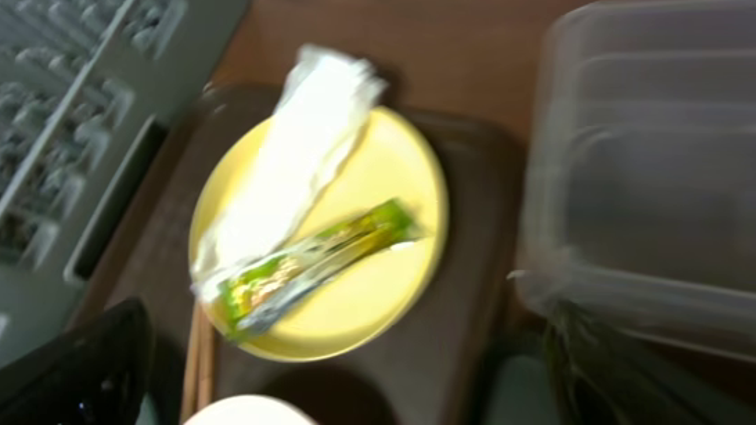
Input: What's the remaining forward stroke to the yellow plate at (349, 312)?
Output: roughly 15.4cm
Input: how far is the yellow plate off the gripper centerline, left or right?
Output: right by 0.3cm
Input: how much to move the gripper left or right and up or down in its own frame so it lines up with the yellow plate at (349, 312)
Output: right by 0.3cm; down by 13.0cm
